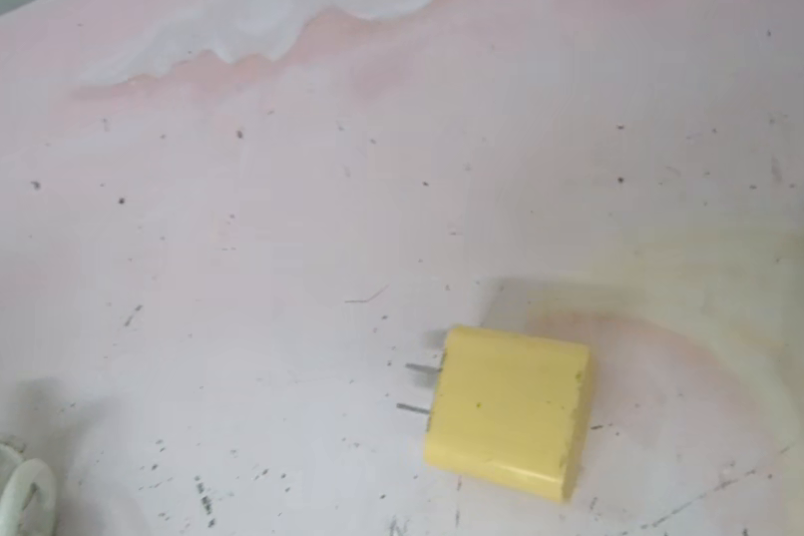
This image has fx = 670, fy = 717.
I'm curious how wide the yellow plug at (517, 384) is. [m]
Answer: Around 0.04 meters.
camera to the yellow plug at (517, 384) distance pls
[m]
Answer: Around 0.19 meters.
